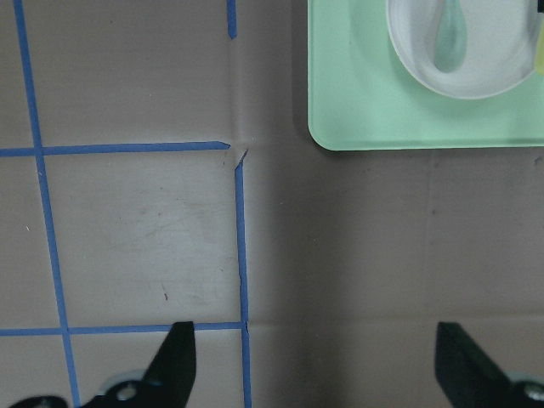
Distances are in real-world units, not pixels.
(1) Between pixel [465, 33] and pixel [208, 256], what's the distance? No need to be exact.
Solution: about 408 millimetres
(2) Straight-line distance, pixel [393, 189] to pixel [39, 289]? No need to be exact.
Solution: about 471 millimetres
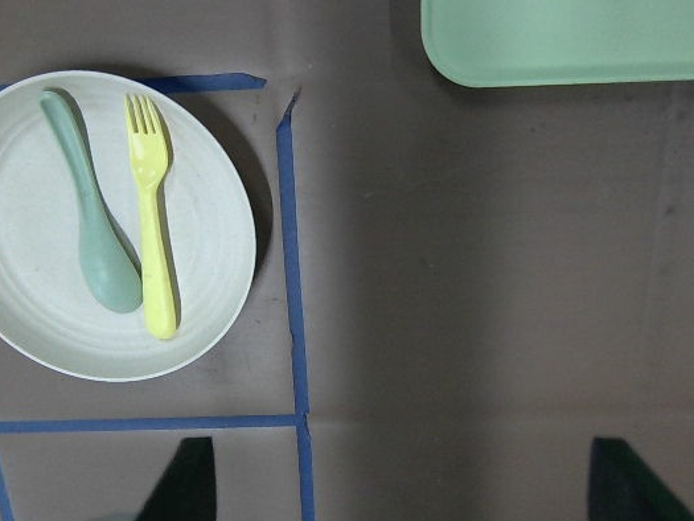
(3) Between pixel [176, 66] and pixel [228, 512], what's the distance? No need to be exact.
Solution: about 327 millimetres
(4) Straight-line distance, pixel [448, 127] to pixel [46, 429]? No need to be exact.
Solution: about 359 millimetres
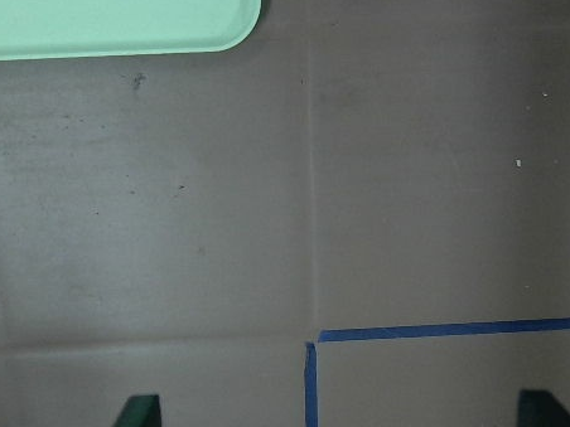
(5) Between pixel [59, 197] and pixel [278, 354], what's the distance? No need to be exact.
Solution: about 210 millimetres
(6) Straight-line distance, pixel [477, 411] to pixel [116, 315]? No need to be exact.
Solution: about 310 millimetres
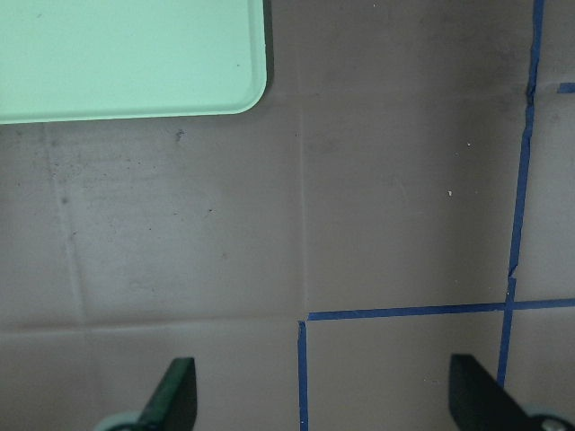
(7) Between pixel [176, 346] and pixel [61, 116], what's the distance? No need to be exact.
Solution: about 273 millimetres
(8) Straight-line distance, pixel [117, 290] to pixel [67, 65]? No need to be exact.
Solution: about 234 millimetres
